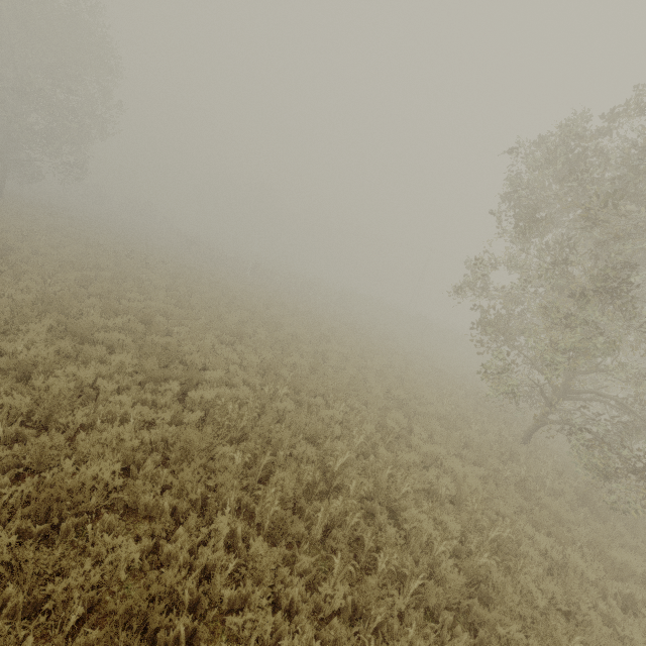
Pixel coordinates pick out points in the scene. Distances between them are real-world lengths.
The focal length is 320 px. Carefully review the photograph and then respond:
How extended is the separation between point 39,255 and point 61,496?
16033 mm

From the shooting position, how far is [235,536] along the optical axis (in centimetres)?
494

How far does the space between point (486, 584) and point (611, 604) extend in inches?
106

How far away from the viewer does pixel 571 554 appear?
21.7 ft

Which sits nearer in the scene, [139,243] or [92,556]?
[92,556]

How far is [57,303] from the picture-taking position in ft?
35.2

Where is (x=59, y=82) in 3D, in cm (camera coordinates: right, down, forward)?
(-1848, -1685, 2261)

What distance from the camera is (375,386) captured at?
13.2 m

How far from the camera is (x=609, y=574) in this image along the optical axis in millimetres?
6664

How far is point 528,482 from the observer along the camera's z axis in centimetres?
893

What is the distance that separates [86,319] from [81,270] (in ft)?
21.7

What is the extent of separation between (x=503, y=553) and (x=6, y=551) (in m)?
7.58

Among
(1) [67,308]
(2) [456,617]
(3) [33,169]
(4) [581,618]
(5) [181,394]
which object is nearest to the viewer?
(2) [456,617]

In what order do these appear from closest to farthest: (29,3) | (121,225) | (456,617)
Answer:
(456,617)
(29,3)
(121,225)

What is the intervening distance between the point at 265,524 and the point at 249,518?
607mm

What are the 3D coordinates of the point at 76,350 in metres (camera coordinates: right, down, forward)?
(-6.02, 0.68, 7.88)

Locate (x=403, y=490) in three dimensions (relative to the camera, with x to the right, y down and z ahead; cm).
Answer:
(173, 360, 696)

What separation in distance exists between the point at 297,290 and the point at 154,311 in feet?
72.5

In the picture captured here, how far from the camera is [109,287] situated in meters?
13.2

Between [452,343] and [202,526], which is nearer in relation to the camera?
[202,526]

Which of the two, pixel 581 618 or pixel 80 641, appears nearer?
pixel 80 641

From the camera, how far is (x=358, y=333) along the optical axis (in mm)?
23781

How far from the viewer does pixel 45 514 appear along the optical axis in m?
4.30
